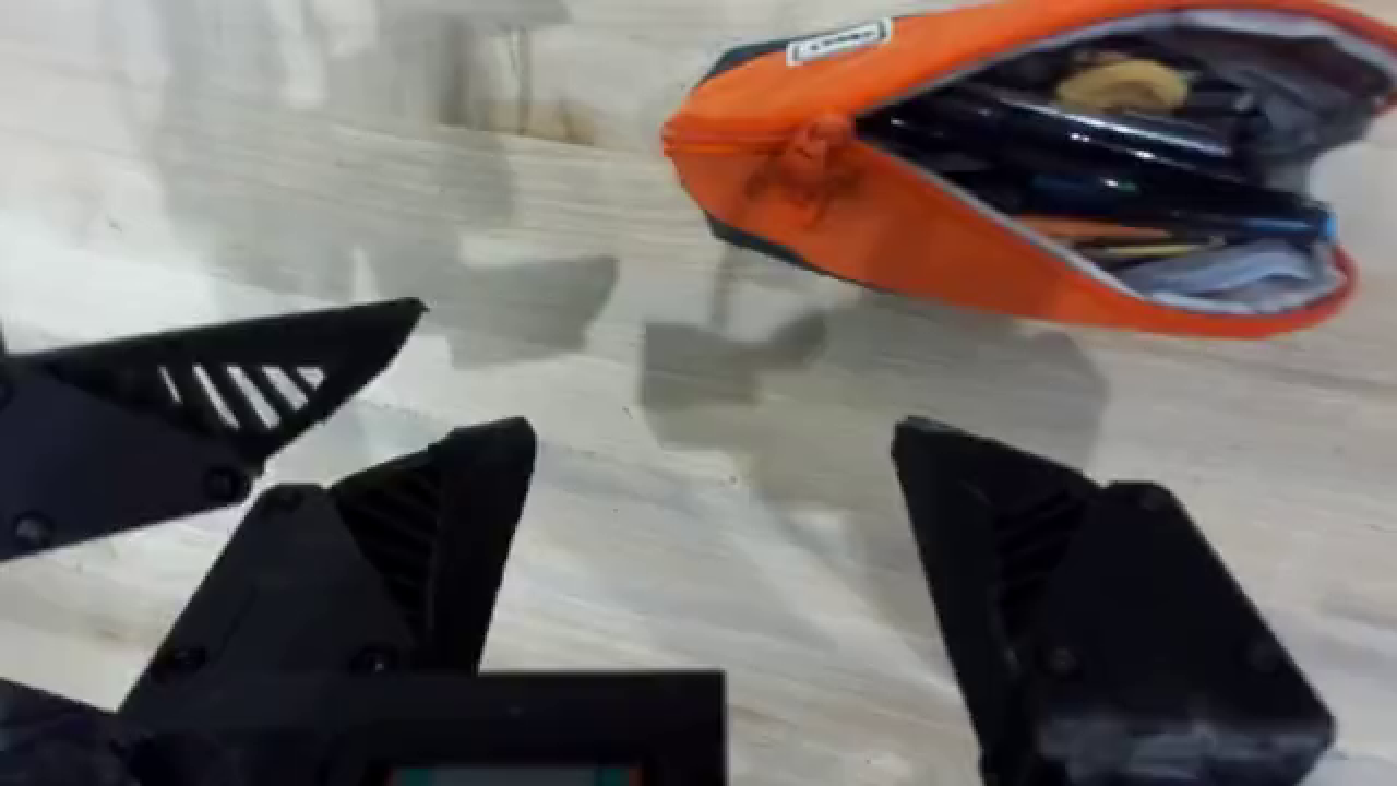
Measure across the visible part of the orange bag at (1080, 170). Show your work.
Physical size ~ 21.5 cm
Endpoints: (675, 170), (1308, 170)
Size in pixels = 1308 - 675 = 633 px
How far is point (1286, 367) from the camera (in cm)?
31.0
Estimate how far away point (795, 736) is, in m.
0.38
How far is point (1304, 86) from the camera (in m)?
0.26
